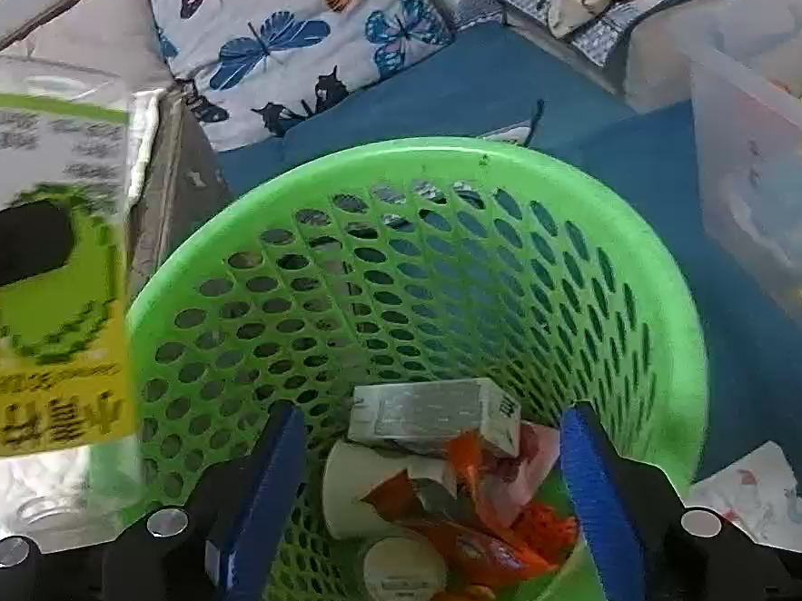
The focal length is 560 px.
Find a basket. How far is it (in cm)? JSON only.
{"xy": [610, 249], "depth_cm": 24.5}
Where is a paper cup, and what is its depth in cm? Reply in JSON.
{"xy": [361, 485], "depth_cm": 36.1}
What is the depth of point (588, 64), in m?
0.900
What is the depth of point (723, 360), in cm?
48.3
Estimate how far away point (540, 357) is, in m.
0.362
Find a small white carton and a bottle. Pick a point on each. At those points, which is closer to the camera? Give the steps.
Small white carton: at (438, 412), depth ≈ 36.0 cm
Bottle: at (59, 327), depth ≈ 12.8 cm
Compare the depths: 12.8 < 36.0
Closer: bottle
